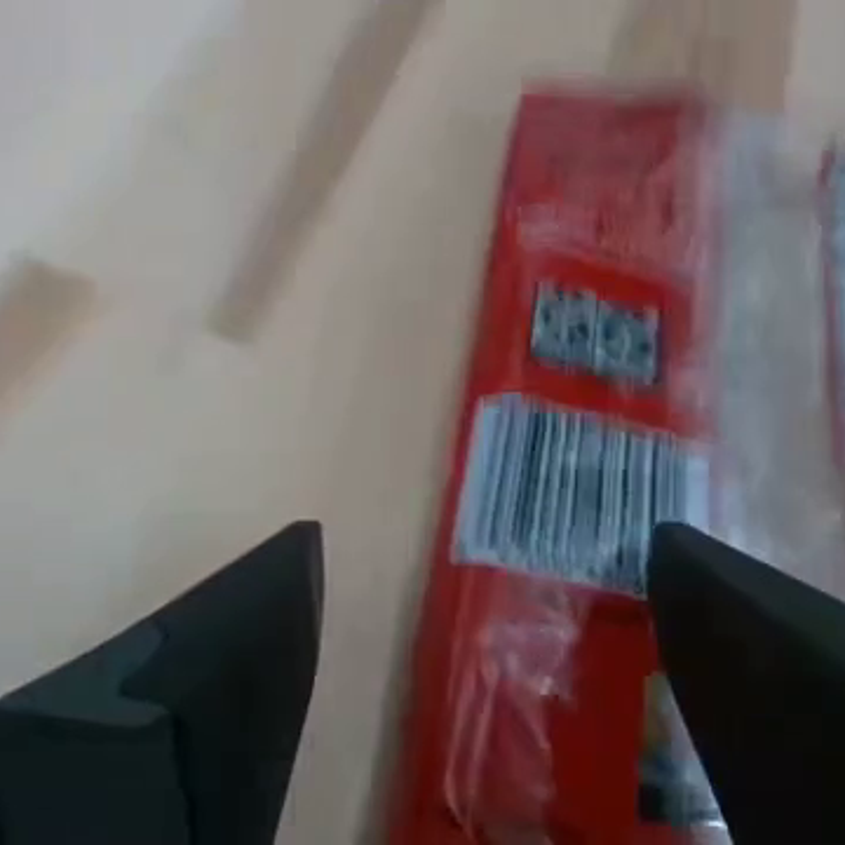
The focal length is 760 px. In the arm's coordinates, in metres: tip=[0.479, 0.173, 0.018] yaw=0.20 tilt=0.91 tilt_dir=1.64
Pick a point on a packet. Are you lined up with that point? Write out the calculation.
Packet: pixel (597, 496)
Spot straight below the gripper: (488, 563)
Offset right in the picture ≈ 0.018 m
Offset up in the picture ≈ 0.012 m
Picture right, in the arm's axes = (cos(yaw), sin(yaw)) = (cos(0.20), sin(0.20)) = (0.980, 0.199)
Picture up, in the arm's axes = (-sin(yaw), cos(yaw)) = (-0.199, 0.980)
Move = offset right · picture right + offset up · picture up = 0.018 · (0.980, 0.199) + 0.012 · (-0.199, 0.980) = (0.015, 0.015) m
New position = tip + move = (0.479, 0.173) + (0.015, 0.015) = (0.494, 0.188) m
Distance to move = √(0.015² + 0.015²) = 0.021 m
Lined up (within 0.02 m)? 0.021 ≥ 0.02, so no
